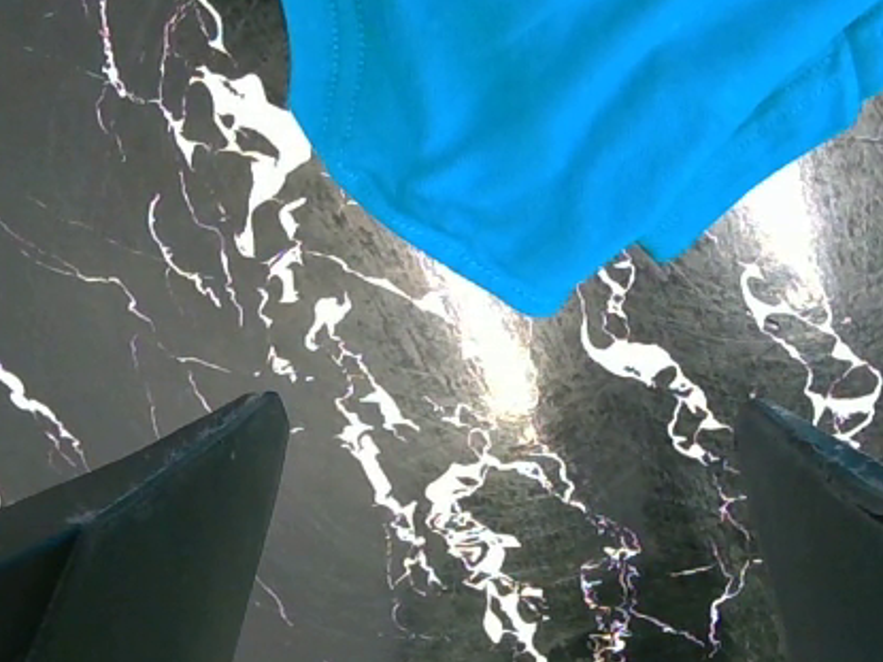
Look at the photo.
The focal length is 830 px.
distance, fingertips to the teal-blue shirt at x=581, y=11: 0.120 m
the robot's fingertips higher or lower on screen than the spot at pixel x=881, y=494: higher
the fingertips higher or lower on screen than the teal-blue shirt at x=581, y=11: lower
